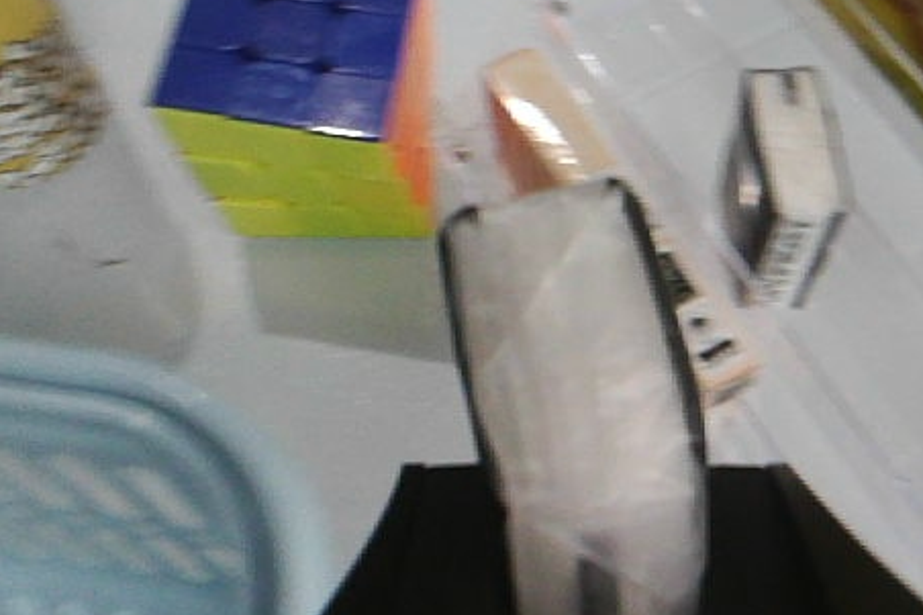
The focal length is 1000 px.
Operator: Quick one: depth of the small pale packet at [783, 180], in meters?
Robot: 0.308 meters
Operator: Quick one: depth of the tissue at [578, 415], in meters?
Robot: 0.093 meters
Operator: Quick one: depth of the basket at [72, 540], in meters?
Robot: 0.329 meters
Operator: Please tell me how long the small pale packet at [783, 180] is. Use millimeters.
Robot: 80 millimeters
